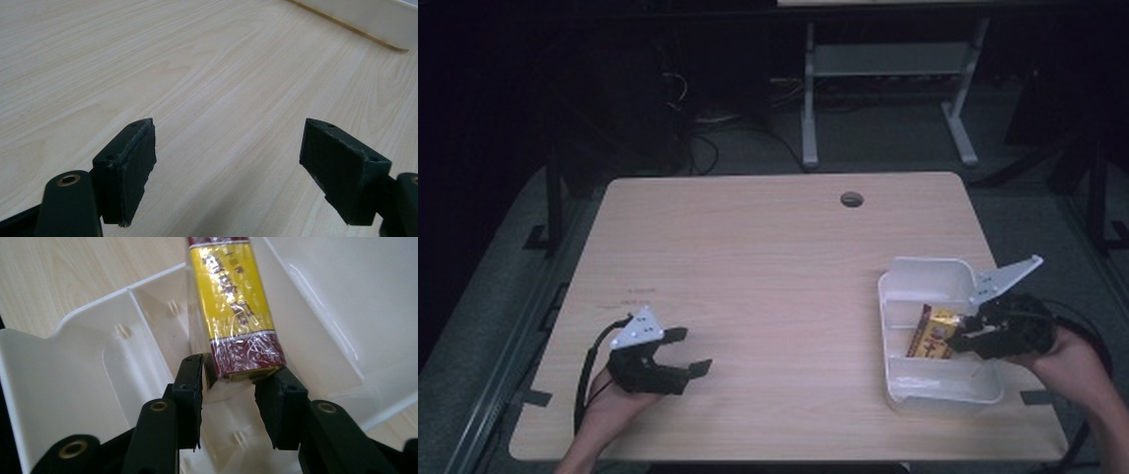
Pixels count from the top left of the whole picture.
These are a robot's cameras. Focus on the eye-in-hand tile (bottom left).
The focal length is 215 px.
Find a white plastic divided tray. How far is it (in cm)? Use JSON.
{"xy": [74, 380], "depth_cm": 15.0}
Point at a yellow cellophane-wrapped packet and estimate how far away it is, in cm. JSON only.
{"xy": [231, 306], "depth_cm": 7.2}
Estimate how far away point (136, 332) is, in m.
0.194
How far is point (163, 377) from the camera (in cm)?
18.7
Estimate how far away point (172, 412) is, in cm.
6.7
